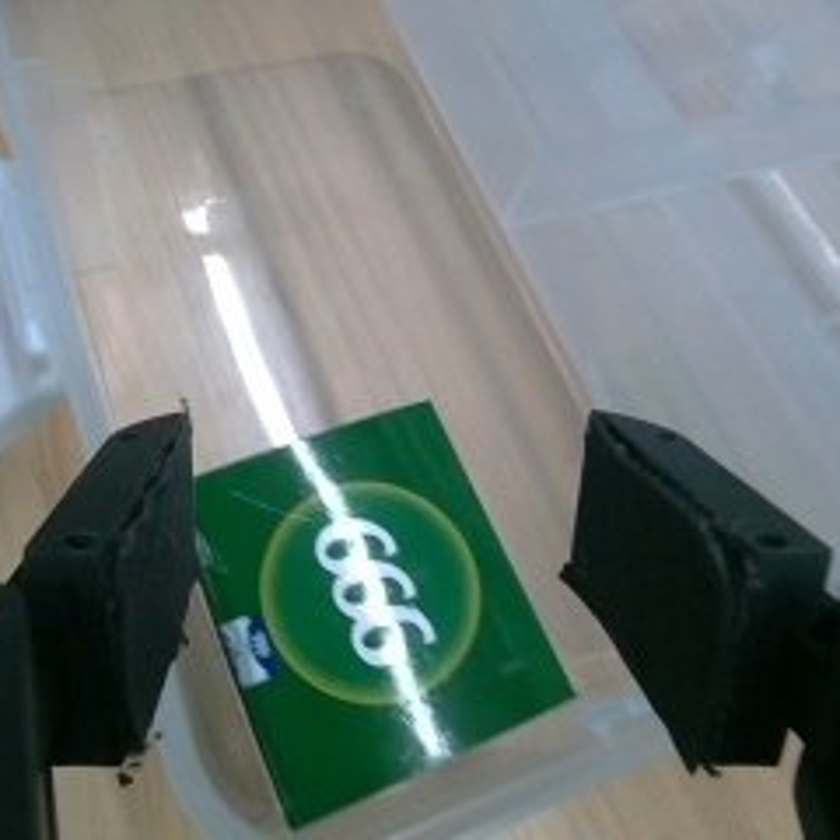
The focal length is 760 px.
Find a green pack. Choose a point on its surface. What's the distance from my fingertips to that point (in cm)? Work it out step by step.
Where the fingertips would meet: at (383, 478), depth ≈ 11.2 cm
Green pack: at (383, 642), depth ≈ 18.0 cm
Forward = object depth - fingertip depth = 18.0 - 11.2 = 6.8 cm
Right of the fingertips ≈ 0.5 cm
Down from the fingertips ≈ 4.4 cm
Distance = √(forward² + right² + down²) = √(6.8² + 0.5² + 4.4²) = 8.1 cm
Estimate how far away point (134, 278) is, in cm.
30.7
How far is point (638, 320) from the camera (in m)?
0.329
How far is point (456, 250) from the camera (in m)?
0.333
